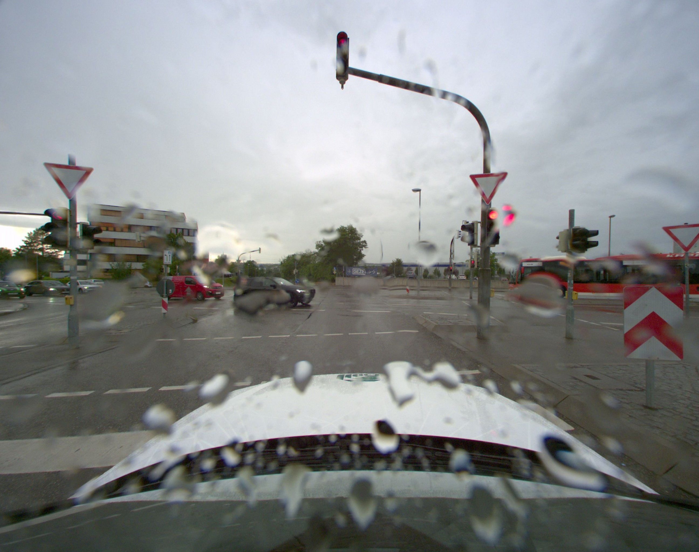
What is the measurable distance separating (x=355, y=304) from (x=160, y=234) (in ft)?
187

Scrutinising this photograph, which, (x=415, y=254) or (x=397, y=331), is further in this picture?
(x=415, y=254)

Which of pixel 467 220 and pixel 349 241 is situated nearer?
pixel 467 220

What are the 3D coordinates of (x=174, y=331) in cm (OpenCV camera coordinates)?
(-610, 189, 886)

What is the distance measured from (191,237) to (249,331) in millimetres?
65730

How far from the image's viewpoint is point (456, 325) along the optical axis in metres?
7.47

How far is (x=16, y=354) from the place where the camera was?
5457mm

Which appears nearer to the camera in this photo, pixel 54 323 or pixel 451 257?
pixel 54 323

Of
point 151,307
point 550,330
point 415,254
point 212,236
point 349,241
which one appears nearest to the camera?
point 550,330

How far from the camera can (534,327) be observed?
799 cm

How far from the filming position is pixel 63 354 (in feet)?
17.6

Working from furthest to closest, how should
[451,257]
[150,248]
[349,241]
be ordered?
1. [150,248]
2. [349,241]
3. [451,257]

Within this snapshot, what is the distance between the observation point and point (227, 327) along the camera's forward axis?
834 centimetres

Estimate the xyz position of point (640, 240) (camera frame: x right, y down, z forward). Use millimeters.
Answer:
(8220, -961, 7525)

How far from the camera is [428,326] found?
7.54m

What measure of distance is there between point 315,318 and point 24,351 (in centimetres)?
699

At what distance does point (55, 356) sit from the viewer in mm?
5235

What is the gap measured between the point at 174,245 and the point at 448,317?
199 feet

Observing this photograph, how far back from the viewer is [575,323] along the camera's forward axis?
118 inches

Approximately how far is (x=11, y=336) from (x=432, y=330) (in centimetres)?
1195

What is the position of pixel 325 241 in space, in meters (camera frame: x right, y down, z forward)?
(-5.84, -6.72, 53.27)

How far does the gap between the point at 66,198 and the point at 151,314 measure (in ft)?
13.7

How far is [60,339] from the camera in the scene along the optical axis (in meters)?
6.49
